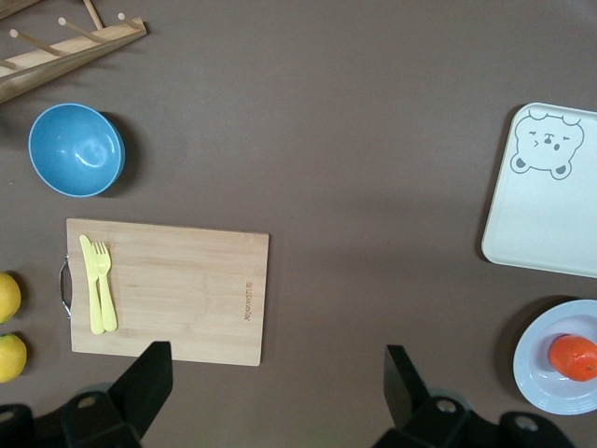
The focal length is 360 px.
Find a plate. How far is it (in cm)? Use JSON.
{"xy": [544, 386], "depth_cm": 65.3}
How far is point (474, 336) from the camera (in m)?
0.65
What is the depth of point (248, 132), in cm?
57.5
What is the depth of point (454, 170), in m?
0.59
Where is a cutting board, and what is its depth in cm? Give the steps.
Location: (187, 285)
Opposite edges: (71, 284), (264, 300)
Size in pixels = sqrt((264 - 71)^2 + (300 - 284)^2) = 194 px
Real size: about 32.5 cm
Distance = focal length * real size / size in pixels = 360 * 32.5 / 194 = 60.3 cm
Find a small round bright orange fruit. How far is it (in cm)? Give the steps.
Location: (573, 354)
Opposite edges: (572, 335), (572, 379)
Size in pixels = 379 - 335 = 44 px
Real size: about 7.2 cm
Distance = focal length * real size / size in pixels = 360 * 7.2 / 44 = 58.9 cm
